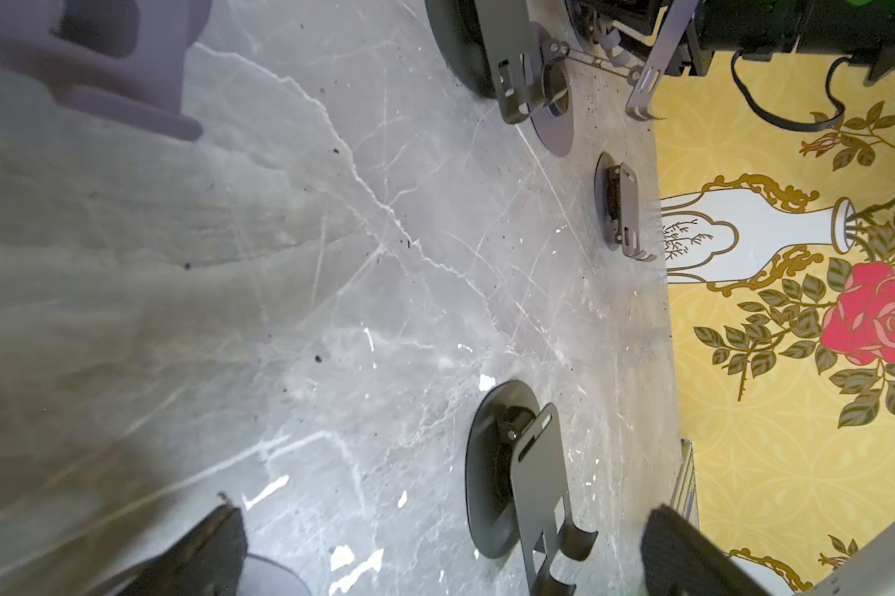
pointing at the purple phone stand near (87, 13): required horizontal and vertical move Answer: The in-plane displacement between the gripper axis and the purple phone stand near (87, 13) amounts to 6.8 cm to the left and 9.8 cm up.
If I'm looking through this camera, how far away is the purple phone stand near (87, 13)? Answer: The range from the camera to the purple phone stand near (87, 13) is 8.0 cm.
